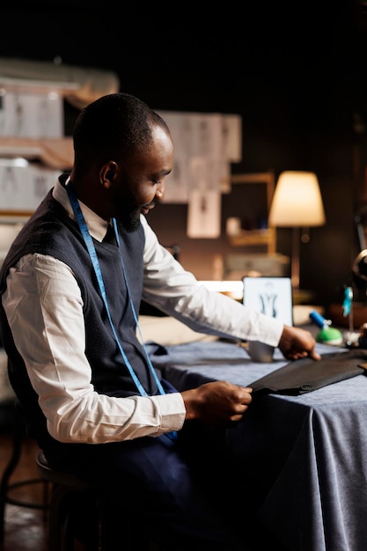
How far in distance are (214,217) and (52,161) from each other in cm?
154

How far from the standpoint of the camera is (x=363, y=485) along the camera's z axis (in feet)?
4.53

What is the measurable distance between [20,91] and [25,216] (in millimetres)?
986

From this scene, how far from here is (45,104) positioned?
5.29 meters

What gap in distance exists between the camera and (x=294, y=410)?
1.39m

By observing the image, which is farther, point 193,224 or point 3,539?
point 193,224

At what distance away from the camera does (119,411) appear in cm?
131

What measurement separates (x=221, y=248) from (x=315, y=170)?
1204mm

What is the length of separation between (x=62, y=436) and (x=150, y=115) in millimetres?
692

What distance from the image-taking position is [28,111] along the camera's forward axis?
523cm

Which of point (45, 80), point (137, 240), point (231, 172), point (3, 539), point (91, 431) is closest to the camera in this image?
point (91, 431)

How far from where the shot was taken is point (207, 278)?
6.04 metres

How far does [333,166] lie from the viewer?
6082mm

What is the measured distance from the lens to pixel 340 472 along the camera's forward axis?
1371mm

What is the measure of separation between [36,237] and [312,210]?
14.4 feet

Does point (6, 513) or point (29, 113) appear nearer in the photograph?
point (6, 513)

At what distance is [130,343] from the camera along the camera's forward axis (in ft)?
5.22

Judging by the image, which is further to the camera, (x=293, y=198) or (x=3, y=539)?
(x=293, y=198)

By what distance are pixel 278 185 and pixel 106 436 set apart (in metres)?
4.59

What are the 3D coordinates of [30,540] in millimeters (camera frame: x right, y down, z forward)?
(-592, 1026, 2617)

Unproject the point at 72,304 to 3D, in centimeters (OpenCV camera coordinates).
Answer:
(-22, 6, 134)

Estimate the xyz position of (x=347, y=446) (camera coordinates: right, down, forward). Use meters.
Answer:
(0.33, 0.35, 1.38)

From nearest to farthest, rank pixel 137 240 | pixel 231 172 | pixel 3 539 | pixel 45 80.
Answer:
pixel 137 240
pixel 3 539
pixel 45 80
pixel 231 172
